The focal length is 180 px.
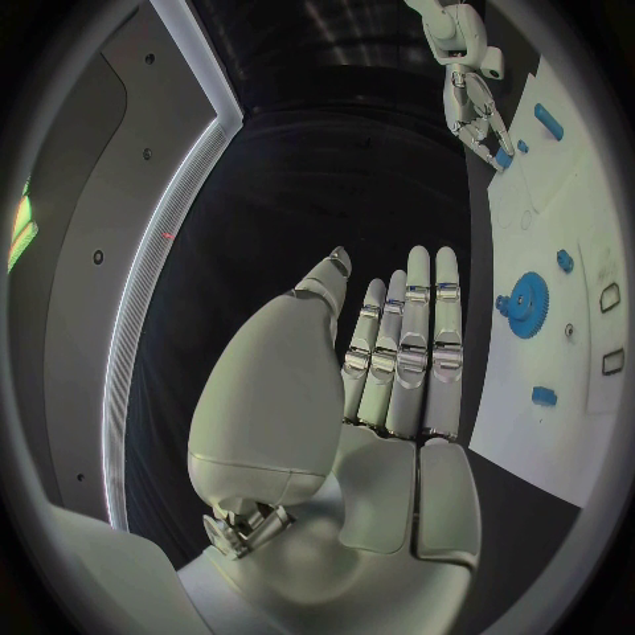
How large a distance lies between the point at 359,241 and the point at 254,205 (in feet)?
1.81

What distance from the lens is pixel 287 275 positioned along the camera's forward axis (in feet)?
2.19

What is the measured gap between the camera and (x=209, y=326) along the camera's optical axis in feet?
2.35

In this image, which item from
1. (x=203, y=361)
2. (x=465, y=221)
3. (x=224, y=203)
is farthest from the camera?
(x=224, y=203)

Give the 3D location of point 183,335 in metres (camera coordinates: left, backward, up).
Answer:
(0.692, -0.752, -0.072)

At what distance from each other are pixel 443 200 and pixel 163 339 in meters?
1.50

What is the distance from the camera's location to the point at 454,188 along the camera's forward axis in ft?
1.92

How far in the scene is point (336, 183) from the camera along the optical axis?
71.3 cm

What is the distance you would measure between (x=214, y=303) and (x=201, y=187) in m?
0.86

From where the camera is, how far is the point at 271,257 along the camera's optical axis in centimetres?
70.8

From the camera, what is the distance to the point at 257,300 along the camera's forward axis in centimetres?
68.0

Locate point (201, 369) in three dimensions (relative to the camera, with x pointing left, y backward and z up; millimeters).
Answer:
(522, -679, -184)

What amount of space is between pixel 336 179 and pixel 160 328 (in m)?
1.16

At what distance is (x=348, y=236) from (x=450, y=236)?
39.7cm

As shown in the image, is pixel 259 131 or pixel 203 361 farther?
pixel 259 131

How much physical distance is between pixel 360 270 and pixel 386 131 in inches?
27.97

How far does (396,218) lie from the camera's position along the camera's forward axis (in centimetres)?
61.4

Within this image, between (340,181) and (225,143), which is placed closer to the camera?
(340,181)

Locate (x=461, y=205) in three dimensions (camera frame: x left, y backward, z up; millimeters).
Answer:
(-589, -563, 376)

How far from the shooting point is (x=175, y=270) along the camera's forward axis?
0.88m

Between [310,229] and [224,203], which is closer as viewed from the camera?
[310,229]

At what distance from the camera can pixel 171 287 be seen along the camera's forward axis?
0.86m

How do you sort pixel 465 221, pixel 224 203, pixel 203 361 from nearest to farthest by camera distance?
1. pixel 465 221
2. pixel 203 361
3. pixel 224 203
